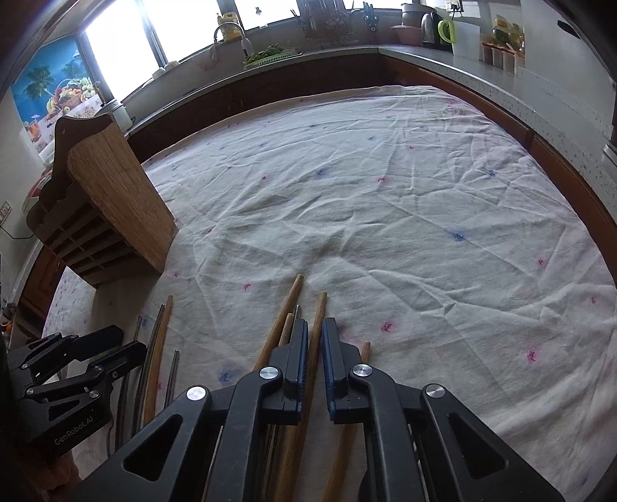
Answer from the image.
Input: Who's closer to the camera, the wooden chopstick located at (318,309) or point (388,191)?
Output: wooden chopstick located at (318,309)
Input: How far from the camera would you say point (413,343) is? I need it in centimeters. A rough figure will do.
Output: 11
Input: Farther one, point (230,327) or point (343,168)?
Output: point (343,168)
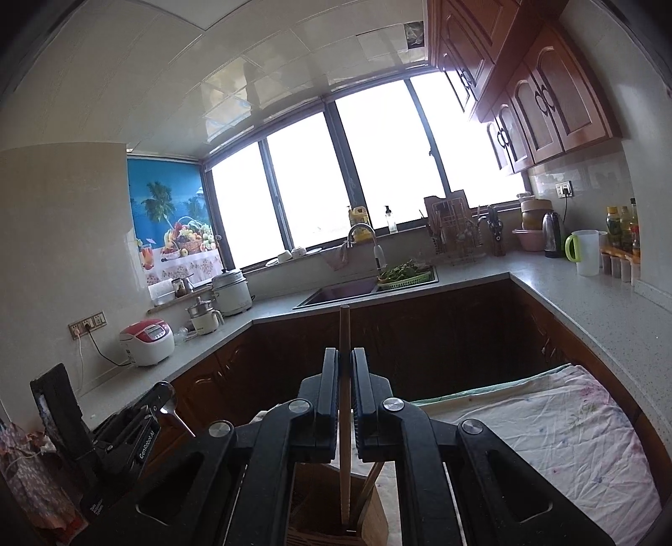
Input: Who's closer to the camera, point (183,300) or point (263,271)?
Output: point (183,300)
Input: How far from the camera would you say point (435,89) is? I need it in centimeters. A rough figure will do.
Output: 144
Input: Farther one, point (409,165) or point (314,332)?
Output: point (409,165)
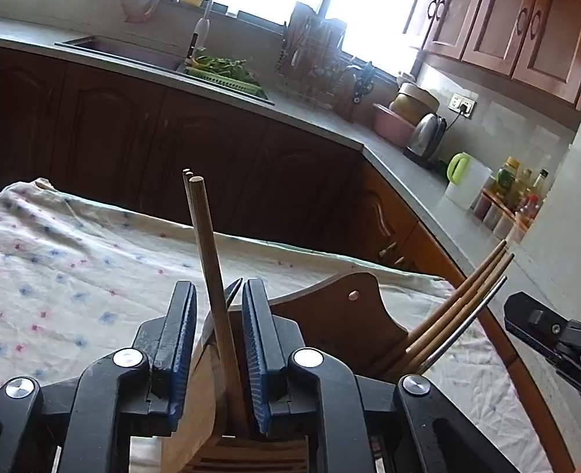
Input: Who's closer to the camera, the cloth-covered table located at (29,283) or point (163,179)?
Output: cloth-covered table located at (29,283)
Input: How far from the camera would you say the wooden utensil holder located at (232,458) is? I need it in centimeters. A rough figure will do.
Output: 16
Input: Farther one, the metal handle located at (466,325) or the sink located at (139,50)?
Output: sink
